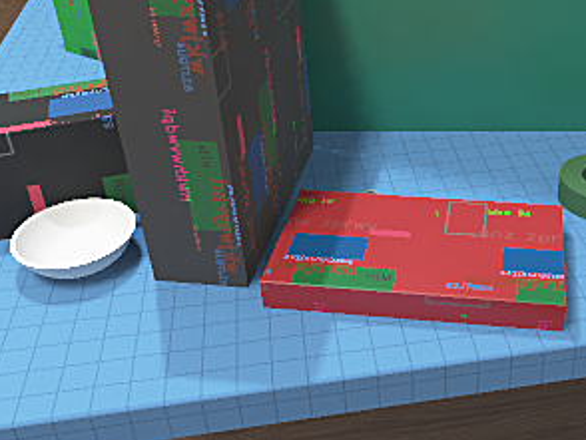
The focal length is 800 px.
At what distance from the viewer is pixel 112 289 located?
0.532 metres

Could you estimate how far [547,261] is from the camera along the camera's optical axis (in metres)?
0.475

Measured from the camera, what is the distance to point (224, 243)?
1.646ft

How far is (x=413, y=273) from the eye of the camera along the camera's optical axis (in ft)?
1.573

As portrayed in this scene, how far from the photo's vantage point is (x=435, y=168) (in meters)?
0.614

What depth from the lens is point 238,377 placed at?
17.99 inches

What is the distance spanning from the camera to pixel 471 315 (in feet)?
1.524

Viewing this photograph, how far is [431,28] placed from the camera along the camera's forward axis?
24.00 inches

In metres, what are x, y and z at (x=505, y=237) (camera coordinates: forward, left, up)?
(0.499, -0.135, -0.012)

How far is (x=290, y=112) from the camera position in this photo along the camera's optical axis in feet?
1.901
